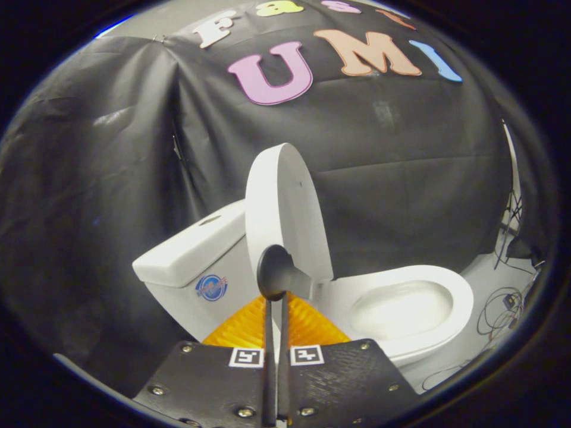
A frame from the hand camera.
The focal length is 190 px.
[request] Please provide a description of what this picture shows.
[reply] A fisheye view from a gripper shows a white toilet in front of a black-draped backdrop decorated with large colourful letters, with a dark rounded object at the gripper's tip.
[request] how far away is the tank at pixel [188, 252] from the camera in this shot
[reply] 20.5 cm.
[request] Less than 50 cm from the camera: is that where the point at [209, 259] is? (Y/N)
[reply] Y.
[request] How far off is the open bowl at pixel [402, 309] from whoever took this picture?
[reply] 37.8 cm.
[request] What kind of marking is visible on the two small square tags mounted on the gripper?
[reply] Each tag bears a black-and-white, blocky fiducial pattern.
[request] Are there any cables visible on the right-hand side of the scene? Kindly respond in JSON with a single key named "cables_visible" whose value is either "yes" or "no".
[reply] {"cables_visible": "yes"}
